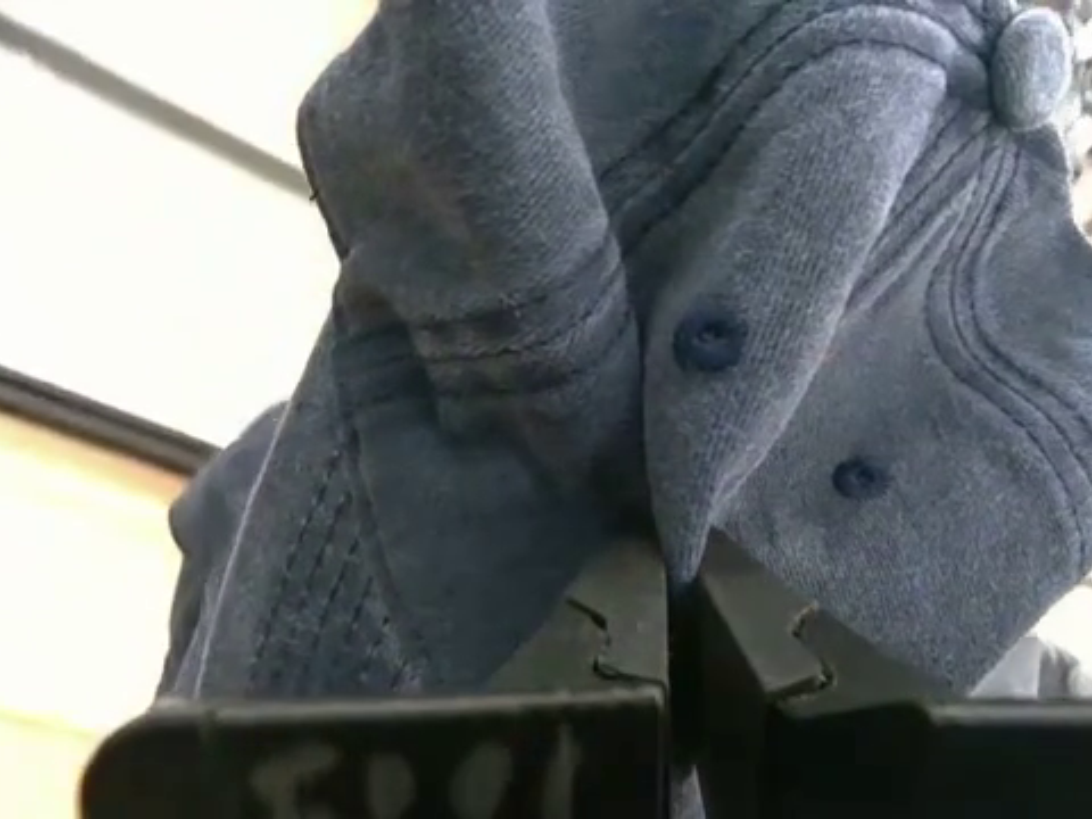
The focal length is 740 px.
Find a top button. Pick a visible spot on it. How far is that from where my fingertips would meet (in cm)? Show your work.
Where the fingertips would meet: at (675, 547), depth ≈ 11.0 cm
Top button: at (1033, 46), depth ≈ 10.8 cm
Forward = object depth − fingertip depth = 10.8 − 11.0 = -0.2 cm
Right of the fingertips ≈ 5.3 cm
Down from the fingertips ≈ -7.4 cm
Straight-line distance = √(forward² + right² + down²) = √((-0.2)² + 5.3² + (-7.4)²) = 9.1 cm
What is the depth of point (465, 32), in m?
0.086
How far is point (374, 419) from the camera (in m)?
0.107
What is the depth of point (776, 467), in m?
0.118
